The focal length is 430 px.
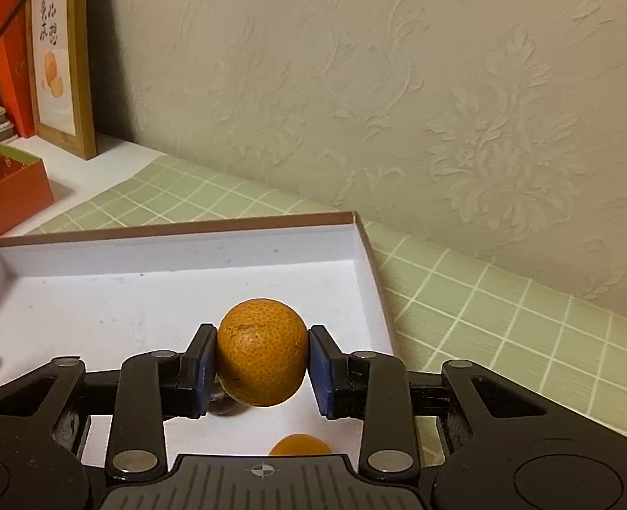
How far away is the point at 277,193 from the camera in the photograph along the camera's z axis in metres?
0.443

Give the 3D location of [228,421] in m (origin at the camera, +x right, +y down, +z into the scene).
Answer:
(-0.047, 0.097, 0.237)

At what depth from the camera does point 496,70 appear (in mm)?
284

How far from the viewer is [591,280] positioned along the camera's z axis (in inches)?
12.28

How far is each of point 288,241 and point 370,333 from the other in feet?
0.334

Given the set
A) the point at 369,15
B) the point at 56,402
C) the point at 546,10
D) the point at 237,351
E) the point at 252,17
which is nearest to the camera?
the point at 56,402

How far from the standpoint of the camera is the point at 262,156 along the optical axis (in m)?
0.478

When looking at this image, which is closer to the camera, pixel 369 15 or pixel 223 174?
pixel 369 15

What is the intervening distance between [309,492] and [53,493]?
0.035 meters

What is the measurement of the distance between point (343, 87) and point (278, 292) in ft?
0.631

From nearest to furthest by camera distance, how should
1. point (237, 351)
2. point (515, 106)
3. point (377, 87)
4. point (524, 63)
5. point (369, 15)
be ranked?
point (237, 351)
point (524, 63)
point (515, 106)
point (369, 15)
point (377, 87)

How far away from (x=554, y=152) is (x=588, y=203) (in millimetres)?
48

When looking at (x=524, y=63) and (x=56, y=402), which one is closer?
(x=56, y=402)

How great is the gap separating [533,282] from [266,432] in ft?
0.771

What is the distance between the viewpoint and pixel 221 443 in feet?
0.738

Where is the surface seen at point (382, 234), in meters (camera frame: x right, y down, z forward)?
(0.062, -0.018, 0.385)

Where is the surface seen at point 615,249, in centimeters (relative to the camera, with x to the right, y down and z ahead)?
(24.2, -0.1, 28.8)

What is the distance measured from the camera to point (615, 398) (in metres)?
0.227

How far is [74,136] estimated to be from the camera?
567 millimetres

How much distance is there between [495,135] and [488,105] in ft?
0.080

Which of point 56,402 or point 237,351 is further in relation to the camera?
point 237,351

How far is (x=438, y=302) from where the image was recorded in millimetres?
314

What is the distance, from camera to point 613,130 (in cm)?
25.0
